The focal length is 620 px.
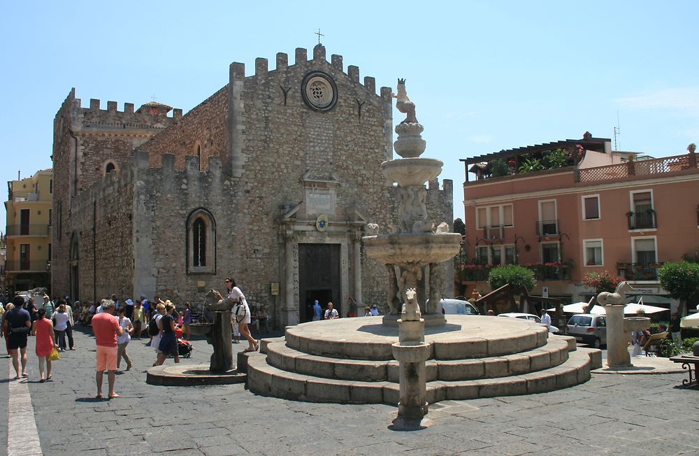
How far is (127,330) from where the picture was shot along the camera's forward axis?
42.4 feet

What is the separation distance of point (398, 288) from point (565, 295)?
2520cm

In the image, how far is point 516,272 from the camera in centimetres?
3338

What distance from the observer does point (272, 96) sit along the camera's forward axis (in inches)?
937

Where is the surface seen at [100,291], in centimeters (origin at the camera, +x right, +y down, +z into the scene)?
(-1046, 268, 2611)

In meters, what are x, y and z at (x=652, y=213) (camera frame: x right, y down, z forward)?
(15.03, -0.71, 30.86)

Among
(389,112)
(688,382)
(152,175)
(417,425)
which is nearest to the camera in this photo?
(417,425)

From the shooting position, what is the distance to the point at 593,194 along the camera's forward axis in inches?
1315

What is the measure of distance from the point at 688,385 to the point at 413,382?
4.36 m

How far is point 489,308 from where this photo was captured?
24.9 m

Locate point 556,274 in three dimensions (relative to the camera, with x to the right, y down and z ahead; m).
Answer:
(11.46, 2.57, 34.41)

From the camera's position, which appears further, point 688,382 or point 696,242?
point 696,242

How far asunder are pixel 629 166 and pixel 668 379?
25173 mm

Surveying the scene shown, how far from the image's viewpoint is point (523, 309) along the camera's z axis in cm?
2506

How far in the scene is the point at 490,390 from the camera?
828 cm

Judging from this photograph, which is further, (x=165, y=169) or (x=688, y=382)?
(x=165, y=169)

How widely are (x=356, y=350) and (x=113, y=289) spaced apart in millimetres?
17500

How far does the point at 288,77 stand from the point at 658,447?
20617mm

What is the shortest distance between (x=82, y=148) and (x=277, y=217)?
15.1 metres

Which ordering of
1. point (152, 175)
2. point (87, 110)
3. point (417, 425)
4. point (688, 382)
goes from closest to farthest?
point (417, 425)
point (688, 382)
point (152, 175)
point (87, 110)

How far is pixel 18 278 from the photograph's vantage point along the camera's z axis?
47.4 metres

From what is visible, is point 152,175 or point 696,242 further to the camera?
point 696,242

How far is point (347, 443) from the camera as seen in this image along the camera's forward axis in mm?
6426
